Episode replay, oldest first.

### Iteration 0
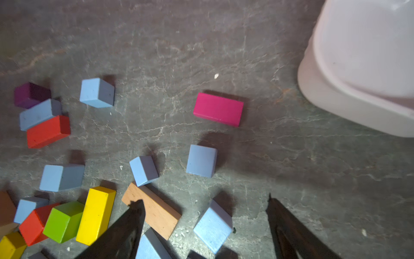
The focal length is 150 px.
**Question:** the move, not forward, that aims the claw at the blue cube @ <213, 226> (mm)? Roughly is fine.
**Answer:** Right by 8 mm, then down by 62 mm

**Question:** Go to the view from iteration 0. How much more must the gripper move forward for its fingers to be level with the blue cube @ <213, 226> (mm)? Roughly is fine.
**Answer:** 27 mm


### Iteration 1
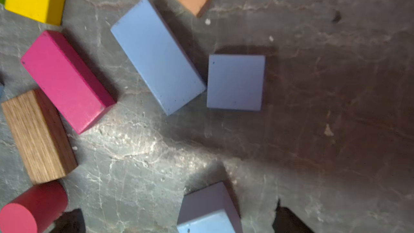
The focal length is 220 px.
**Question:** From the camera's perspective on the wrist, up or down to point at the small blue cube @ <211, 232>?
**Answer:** Down

